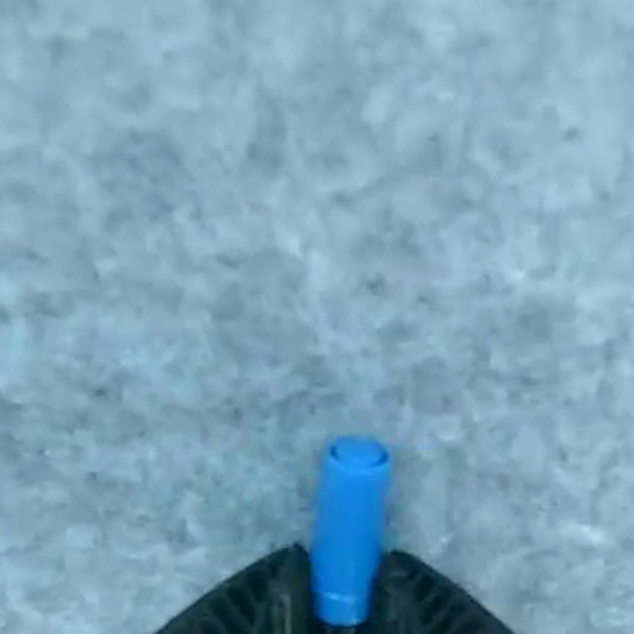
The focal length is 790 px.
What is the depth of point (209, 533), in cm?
11.5
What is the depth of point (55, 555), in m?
0.117
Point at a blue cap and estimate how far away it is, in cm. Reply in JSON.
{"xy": [355, 464], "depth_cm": 10.4}
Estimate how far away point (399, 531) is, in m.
0.114
